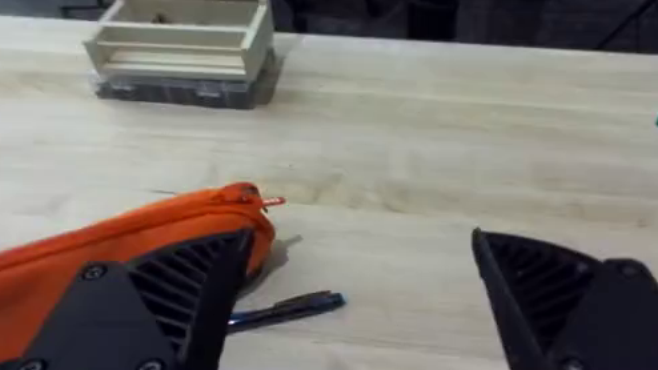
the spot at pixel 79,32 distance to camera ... 72.3 cm
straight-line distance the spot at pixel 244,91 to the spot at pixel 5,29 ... 42.4 cm
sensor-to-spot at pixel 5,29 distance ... 73.5 cm
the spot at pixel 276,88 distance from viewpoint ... 61.1 cm
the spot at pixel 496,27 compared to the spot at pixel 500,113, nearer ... the spot at pixel 500,113
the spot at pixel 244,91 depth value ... 56.2 cm
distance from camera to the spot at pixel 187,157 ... 53.1 cm
